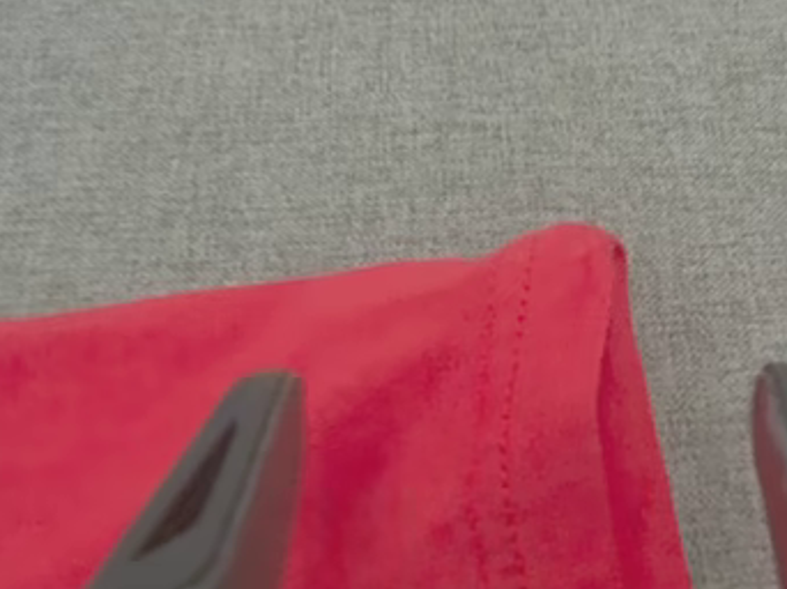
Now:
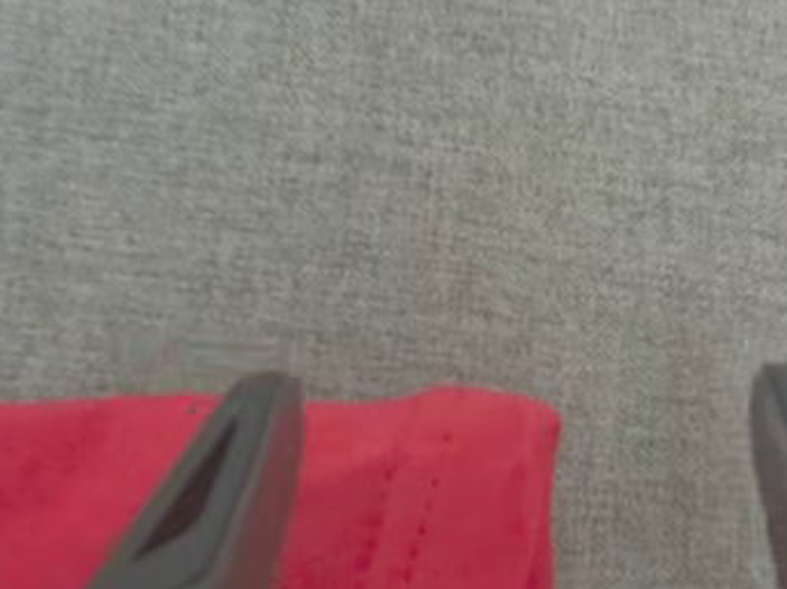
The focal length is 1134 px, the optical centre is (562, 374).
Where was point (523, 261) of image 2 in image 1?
[579, 172]
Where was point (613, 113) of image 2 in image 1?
[631, 72]
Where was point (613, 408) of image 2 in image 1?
[667, 257]
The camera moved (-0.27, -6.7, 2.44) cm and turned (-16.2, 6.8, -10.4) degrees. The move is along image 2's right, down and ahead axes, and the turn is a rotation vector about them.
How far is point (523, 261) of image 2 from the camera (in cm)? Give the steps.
Same point in image 1: (579, 172)
Lens distortion: small
With the camera's turn undone = (579, 172) rotated by (16.2, -6.8, 10.4) degrees = (510, -192)
Disparity in y = -192 - 261 = -453 px
Pixels from centre = -192 - 374 = -566 px
Depth = (focal length * move down - pixels from centre * move ahead) / disparity = (1134 * (-6.7) - (-566) * 2.44) / (-453) = (-7597.8 - (-1381.04)) / (-453) = -6216.76 / (-453) = 13.7 cm
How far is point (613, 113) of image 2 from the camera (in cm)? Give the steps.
Same point in image 1: (631, 72)
Lens distortion: small
With the camera's turn undone = (631, 72) rotated by (16.2, -6.8, 10.4) degrees = (588, -299)
Disparity in y = -299 - 113 = -412 px
Pixels from centre = -299 - 374 = -673 px
Depth = (focal length * move down - pixels from centre * move ahead) / disparity = (1134 * (-6.7) - (-673) * 2.44) / (-412) = (-7597.8 - (-1642.12)) / (-412) = -5955.68 / (-412) = 14.5 cm
